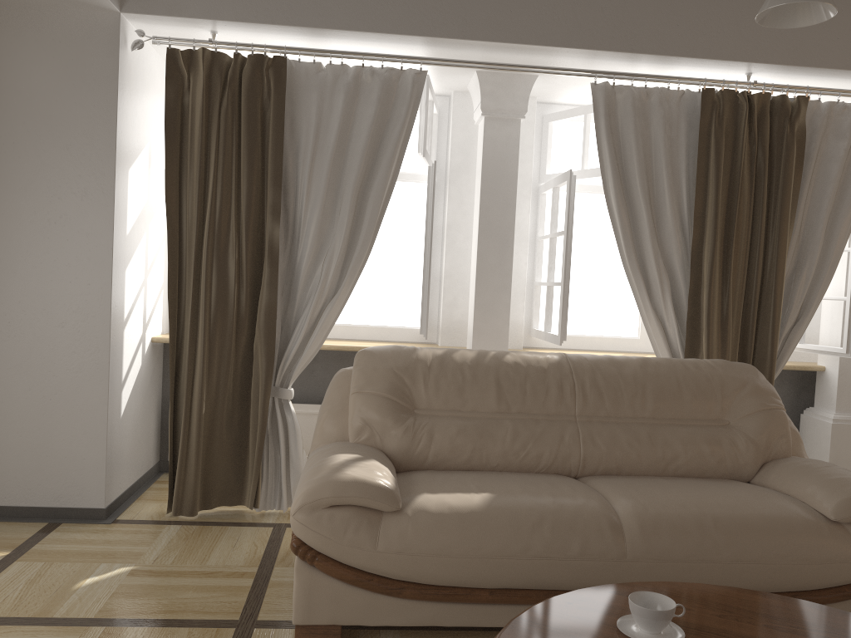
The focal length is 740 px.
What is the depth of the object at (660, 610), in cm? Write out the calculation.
Edge pixels: (630, 611), (685, 611)
Real span ≈ 12.6 cm
Span in the image = 685 - 630 = 55 px
Distance = focal length × real span / span in the image = 740 × 12.6 / 55 = 169.5 cm
